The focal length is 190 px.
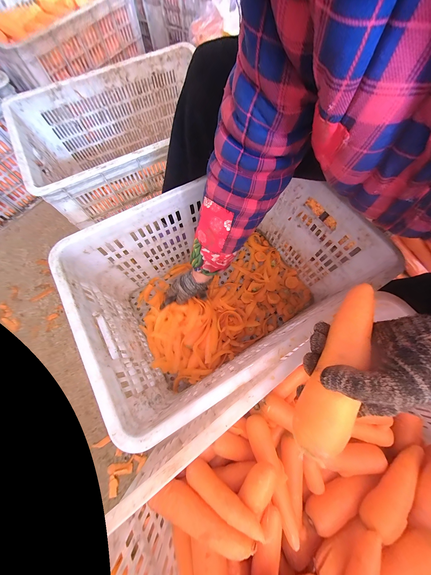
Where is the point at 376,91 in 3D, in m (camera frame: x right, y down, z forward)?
(0.102, -0.124, 0.119)

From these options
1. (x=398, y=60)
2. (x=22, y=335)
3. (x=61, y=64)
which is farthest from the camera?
(x=61, y=64)

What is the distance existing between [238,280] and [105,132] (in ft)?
2.115

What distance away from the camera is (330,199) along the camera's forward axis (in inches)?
14.61

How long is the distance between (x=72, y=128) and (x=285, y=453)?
3.219 feet

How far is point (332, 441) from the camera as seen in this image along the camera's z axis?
0.545 ft

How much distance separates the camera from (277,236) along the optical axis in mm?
580

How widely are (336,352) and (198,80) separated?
40.2 centimetres

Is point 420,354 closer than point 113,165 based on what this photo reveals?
Yes

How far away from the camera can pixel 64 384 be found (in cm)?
50.4

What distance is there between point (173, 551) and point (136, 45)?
4.847 feet

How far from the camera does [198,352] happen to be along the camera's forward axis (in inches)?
19.17

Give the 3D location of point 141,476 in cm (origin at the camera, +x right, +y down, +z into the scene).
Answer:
(-11.6, 29.6, 29.5)

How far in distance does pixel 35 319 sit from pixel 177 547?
0.622 metres

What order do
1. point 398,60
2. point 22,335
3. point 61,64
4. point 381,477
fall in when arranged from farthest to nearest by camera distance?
point 61,64 → point 22,335 → point 381,477 → point 398,60

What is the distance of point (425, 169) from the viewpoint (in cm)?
14.5

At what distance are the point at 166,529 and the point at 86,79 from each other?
3.326 ft

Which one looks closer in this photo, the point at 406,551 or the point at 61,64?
the point at 406,551

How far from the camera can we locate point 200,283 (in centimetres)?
41.6

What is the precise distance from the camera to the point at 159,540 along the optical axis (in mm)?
302

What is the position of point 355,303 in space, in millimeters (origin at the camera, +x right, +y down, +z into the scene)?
(154, 17, 207)

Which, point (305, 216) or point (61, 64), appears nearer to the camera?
point (305, 216)

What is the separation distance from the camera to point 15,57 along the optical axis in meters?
0.521
